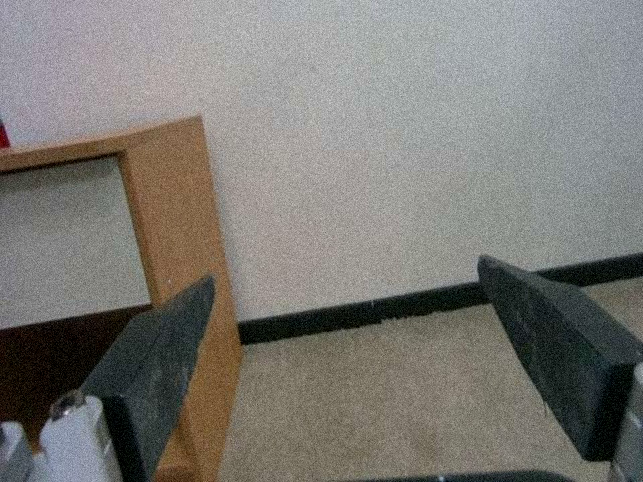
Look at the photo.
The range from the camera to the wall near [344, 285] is 876 millimeters.
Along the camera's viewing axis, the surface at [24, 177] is 387 millimeters out.
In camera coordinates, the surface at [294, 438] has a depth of 621 millimeters.
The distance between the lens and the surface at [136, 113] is 713 millimeters.
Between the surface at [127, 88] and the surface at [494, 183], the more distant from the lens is the surface at [494, 183].
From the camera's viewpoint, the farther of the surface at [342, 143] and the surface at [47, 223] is the surface at [342, 143].
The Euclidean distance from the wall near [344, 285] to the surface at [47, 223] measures 630 millimeters.
